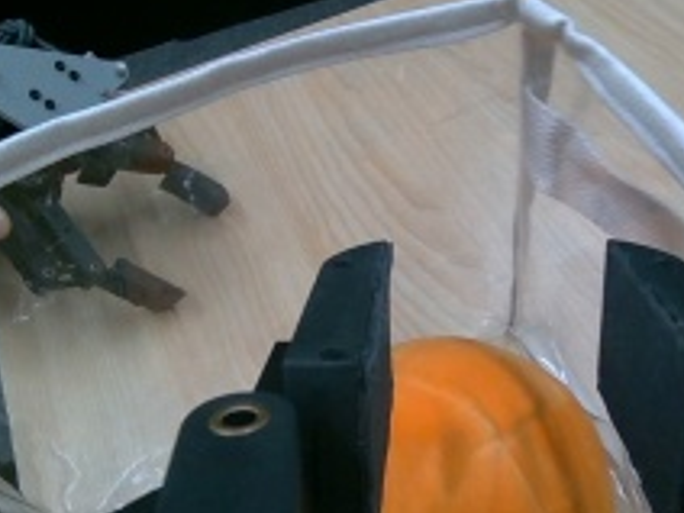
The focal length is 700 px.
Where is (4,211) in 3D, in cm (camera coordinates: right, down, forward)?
(-15.8, -2.2, 35.7)

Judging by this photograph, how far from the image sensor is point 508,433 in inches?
7.45

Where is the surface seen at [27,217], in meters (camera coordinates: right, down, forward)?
(-0.151, -0.019, 0.363)

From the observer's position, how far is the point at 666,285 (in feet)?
0.278

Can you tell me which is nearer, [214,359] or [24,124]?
[24,124]

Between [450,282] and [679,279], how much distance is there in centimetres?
30.3

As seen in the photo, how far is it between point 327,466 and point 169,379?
32.0 centimetres

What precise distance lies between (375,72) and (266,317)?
0.216 metres

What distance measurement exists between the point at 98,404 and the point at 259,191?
0.157 metres

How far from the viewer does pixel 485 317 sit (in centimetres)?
37.0

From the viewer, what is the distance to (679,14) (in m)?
0.503

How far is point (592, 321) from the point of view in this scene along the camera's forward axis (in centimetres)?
35.9

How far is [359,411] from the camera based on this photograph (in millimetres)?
74

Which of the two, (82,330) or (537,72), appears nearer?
(537,72)

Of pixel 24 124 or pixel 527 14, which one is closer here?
pixel 527 14

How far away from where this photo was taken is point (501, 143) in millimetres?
448

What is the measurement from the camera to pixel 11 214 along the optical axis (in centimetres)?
35.9

